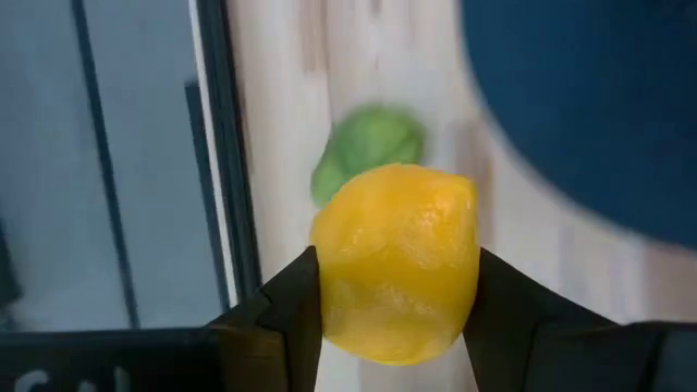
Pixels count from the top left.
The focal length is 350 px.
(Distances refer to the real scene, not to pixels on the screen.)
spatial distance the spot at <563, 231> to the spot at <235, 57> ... 32.6 cm
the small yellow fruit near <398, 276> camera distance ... 8.6 cm
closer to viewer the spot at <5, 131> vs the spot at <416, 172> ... the spot at <416, 172>
